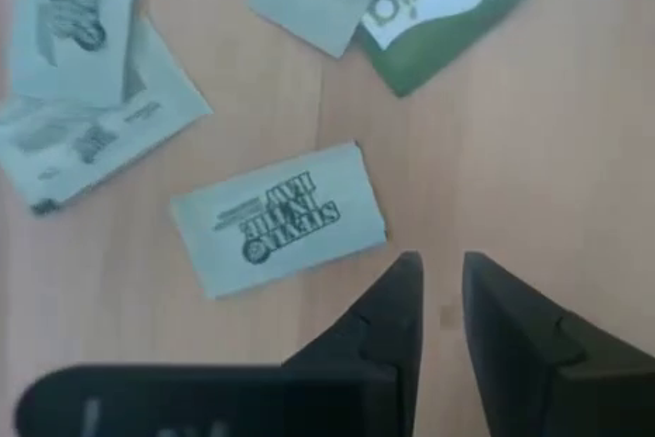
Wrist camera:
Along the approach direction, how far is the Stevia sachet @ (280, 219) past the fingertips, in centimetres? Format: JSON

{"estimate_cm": 4.0}

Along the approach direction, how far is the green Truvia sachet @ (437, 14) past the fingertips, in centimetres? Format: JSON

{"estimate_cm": 5.8}

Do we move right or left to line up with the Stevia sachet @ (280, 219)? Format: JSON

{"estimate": "left"}

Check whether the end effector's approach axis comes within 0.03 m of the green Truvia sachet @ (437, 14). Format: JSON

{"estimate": false}

